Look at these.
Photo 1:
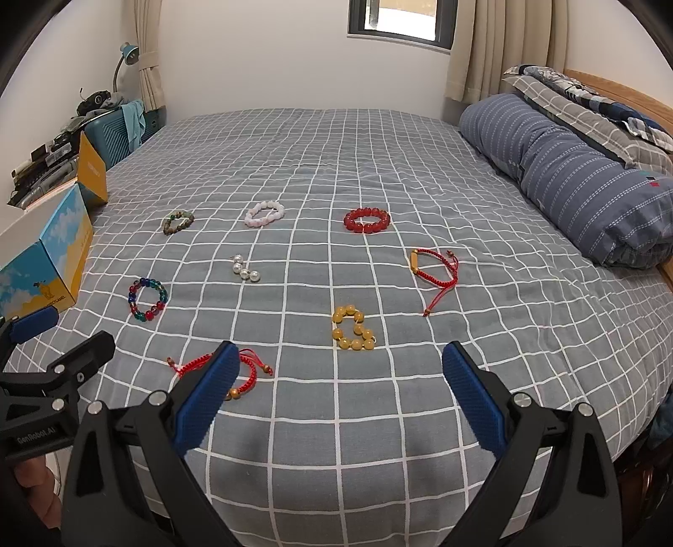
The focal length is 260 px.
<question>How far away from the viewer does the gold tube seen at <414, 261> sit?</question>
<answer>31.8cm.</answer>
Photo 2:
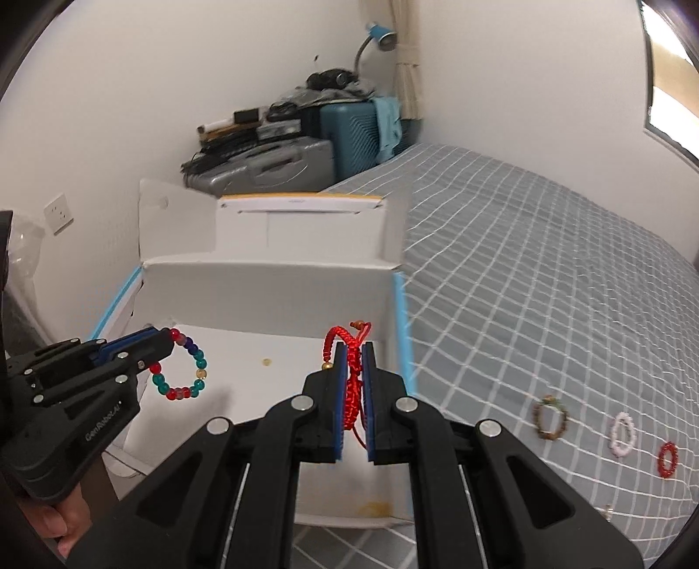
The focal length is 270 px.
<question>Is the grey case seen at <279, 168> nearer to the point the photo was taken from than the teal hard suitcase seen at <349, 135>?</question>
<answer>Yep.</answer>
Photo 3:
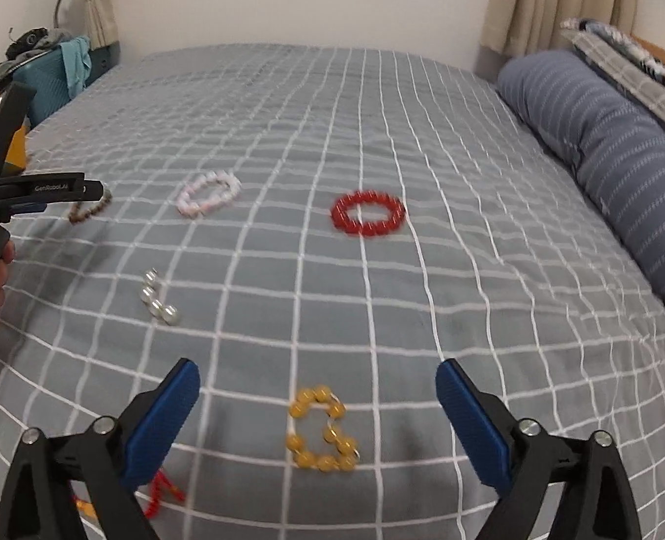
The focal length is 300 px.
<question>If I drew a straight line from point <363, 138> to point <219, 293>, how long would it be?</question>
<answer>35.3cm.</answer>
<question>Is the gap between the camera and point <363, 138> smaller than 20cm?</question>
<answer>Nope.</answer>
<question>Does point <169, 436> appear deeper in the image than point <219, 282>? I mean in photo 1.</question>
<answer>Nope.</answer>
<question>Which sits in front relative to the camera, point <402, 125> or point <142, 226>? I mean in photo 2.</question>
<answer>Point <142, 226>.</answer>
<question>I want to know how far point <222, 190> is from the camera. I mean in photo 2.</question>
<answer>56.6cm.</answer>
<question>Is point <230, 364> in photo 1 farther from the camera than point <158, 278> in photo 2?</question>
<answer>Nope.</answer>
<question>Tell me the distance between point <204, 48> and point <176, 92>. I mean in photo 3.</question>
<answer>39.8cm.</answer>
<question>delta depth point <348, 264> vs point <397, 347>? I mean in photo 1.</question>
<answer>7.5cm.</answer>
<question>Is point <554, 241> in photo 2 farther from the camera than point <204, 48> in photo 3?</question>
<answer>Nope.</answer>
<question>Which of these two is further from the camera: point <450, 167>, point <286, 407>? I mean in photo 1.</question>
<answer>Point <450, 167>.</answer>
